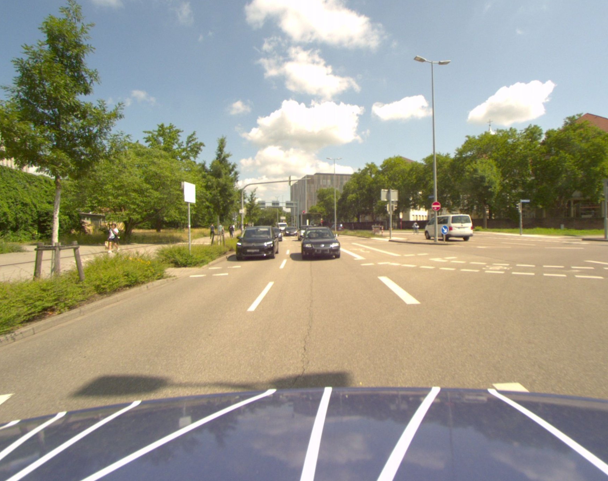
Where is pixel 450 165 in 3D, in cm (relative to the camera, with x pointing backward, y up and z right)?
(-6610, 1628, 3206)

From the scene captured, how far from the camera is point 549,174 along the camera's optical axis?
5215cm

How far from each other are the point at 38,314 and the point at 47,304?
264 mm

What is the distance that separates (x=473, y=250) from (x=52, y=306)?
17.2 meters

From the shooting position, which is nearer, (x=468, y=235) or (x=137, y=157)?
(x=468, y=235)

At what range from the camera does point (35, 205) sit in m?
28.2

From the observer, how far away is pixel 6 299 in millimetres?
5365

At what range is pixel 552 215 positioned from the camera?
61350 millimetres

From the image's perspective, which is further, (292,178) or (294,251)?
(292,178)

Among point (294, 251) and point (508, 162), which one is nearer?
point (294, 251)

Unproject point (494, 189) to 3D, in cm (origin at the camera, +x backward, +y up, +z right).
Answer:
(-4133, 696, 2628)

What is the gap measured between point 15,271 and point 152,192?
13.0m

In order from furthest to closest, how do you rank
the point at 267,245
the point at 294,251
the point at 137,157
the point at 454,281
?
the point at 137,157 → the point at 294,251 → the point at 267,245 → the point at 454,281

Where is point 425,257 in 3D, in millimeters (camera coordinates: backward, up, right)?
(-14453, -795, 5704)

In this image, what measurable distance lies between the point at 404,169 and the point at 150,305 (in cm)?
7462

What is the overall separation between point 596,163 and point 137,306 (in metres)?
62.5

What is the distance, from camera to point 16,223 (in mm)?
25919

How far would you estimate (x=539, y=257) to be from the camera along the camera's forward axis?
1273 cm

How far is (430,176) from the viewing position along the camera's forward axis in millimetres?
65831

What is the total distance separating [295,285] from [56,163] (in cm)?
580

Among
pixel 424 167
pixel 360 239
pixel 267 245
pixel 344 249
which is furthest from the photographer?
pixel 424 167

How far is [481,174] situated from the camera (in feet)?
135

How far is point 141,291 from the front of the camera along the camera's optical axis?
27.6 ft
